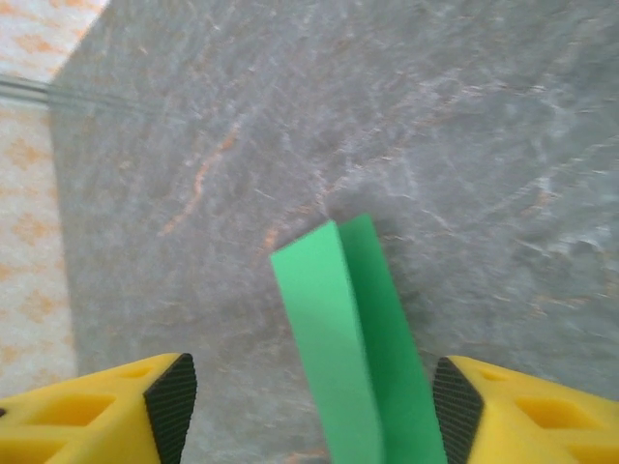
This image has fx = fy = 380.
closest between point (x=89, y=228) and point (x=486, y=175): point (x=486, y=175)
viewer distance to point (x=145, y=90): 17.1 in
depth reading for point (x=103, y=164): 20.6 in
